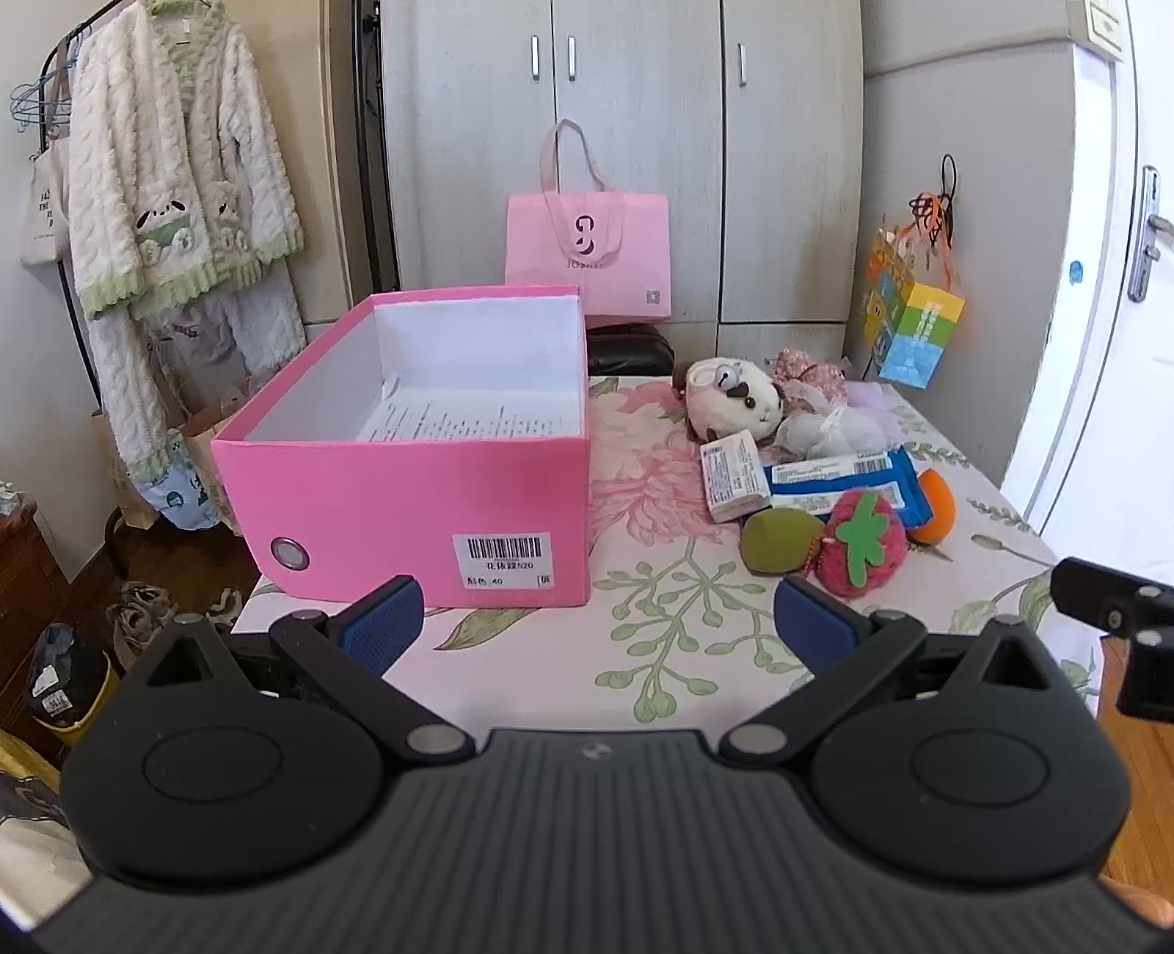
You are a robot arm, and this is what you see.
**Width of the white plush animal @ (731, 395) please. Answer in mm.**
78 mm

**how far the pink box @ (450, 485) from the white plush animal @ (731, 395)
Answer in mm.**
245 mm

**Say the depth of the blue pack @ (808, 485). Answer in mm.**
365 mm

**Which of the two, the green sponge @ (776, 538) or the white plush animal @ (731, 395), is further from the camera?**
The white plush animal

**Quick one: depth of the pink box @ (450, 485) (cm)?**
25.4 cm

